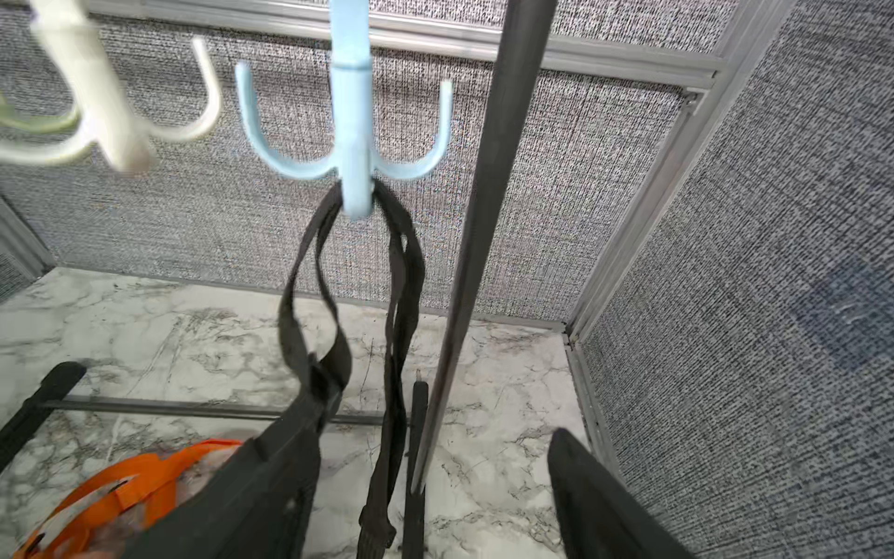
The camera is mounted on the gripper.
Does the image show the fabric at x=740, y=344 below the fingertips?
No.
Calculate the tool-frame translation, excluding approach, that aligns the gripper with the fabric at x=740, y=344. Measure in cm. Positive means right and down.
(34.5, 14.0)
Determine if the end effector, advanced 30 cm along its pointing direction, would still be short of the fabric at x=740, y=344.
No.
